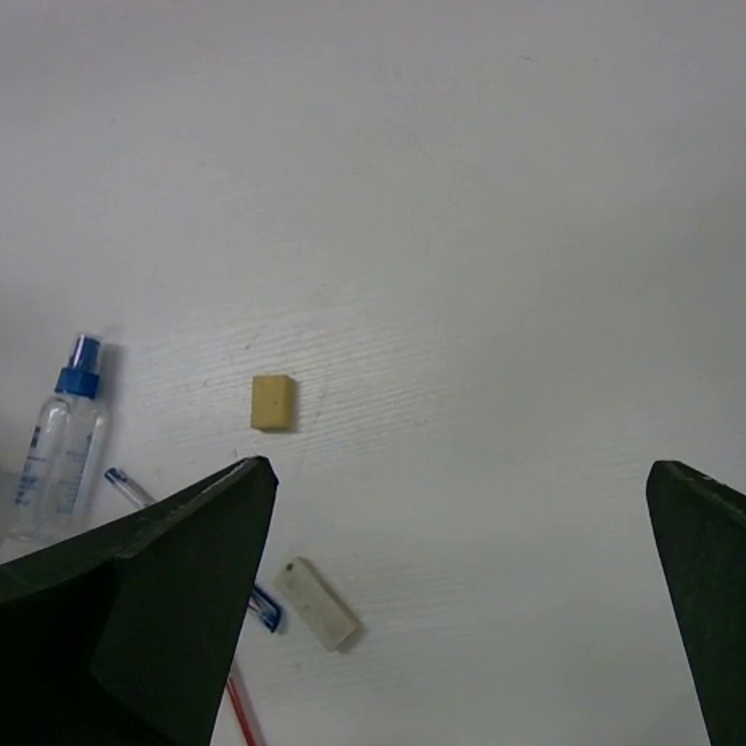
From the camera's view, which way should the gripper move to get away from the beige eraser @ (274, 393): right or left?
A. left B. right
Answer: B
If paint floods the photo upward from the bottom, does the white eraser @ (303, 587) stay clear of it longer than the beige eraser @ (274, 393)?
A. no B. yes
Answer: A
